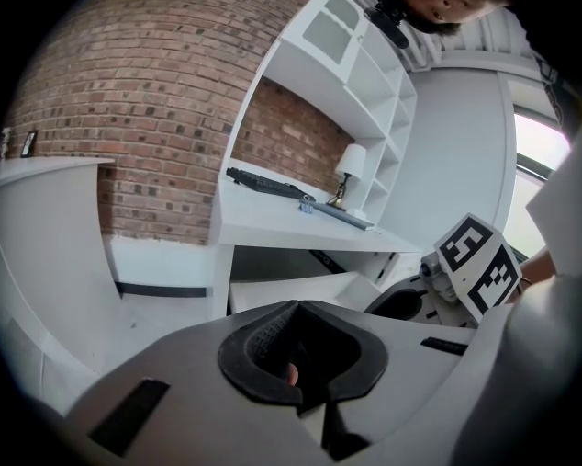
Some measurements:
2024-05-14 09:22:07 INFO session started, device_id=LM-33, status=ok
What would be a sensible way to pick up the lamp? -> Hold it by its base or stem, not the shade.
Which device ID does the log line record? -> The log line records the device ID LM-33.
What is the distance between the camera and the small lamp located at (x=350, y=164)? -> 649 millimetres
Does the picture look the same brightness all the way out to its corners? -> No, the corners fade to black around the wide-angle view.
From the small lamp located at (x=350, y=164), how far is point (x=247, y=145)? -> 530 millimetres
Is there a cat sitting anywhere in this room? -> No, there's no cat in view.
